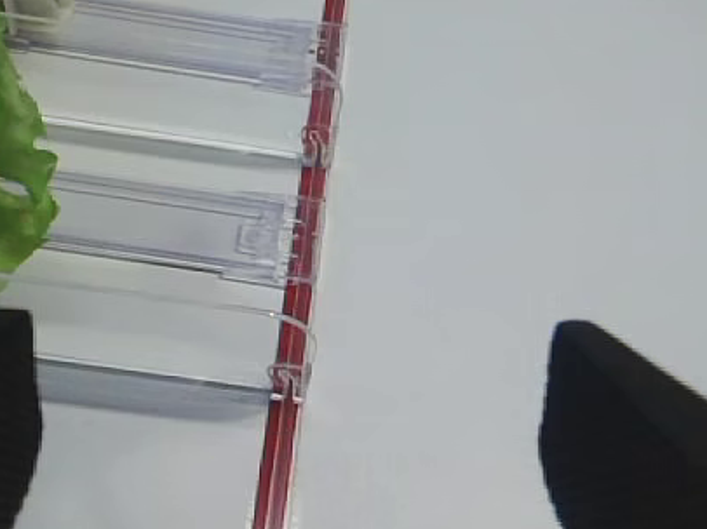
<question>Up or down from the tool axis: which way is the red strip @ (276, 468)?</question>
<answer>down</answer>
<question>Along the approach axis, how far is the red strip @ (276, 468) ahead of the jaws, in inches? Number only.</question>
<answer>4.8</answer>
